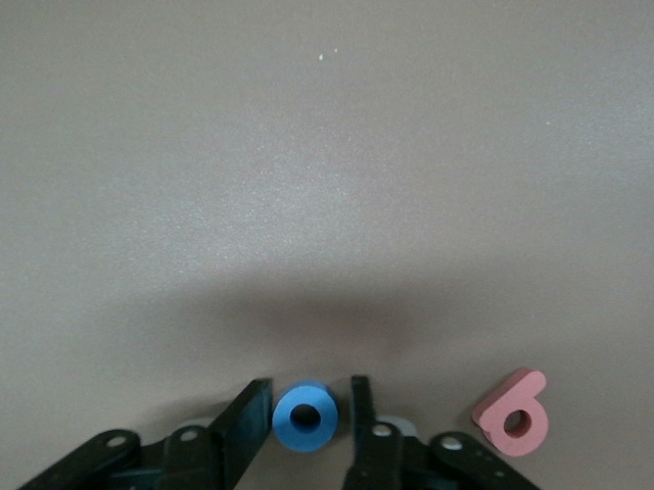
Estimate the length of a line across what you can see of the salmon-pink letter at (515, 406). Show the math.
True size: about 2.7 cm
Edges: (498, 386), (543, 440)
Apparent size = sqrt((543 - 498)^2 + (440 - 386)^2) = 70 px
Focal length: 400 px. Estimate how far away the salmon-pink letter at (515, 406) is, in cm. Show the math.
Depth = focal length * true size / apparent size = 400 * 2.7 / 70 = 15.4 cm
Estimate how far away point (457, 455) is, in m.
0.103
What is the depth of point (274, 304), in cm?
15.6
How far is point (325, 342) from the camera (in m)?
0.157
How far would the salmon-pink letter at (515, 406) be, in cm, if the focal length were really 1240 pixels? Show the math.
Depth = focal length * true size / apparent size = 1240 * 2.7 / 70 = 47.8 cm
